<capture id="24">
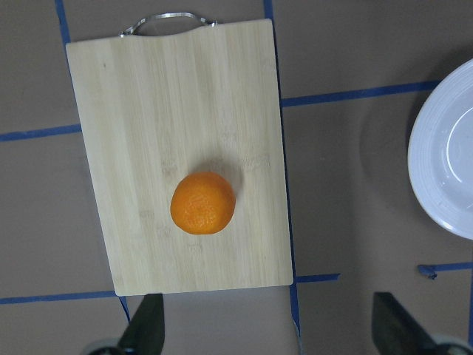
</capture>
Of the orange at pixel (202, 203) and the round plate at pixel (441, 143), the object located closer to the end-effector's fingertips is the orange.
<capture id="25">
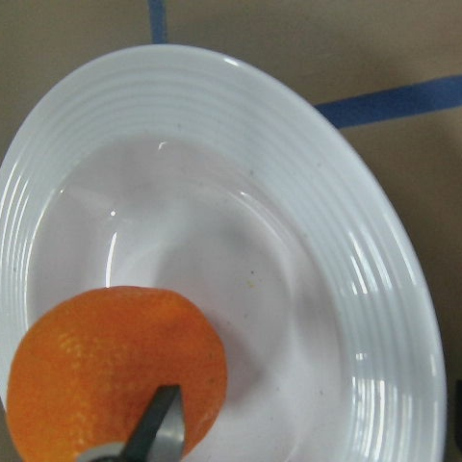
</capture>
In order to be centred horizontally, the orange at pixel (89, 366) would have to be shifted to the right.
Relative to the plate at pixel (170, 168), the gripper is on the right.
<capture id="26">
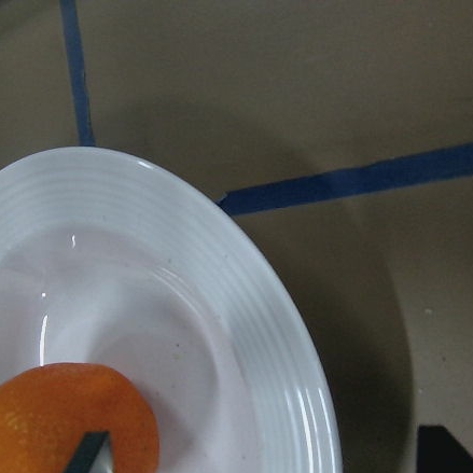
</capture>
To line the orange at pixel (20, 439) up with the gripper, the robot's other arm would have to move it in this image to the right.
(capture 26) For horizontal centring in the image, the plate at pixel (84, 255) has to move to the right.
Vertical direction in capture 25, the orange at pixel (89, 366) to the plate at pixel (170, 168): up.
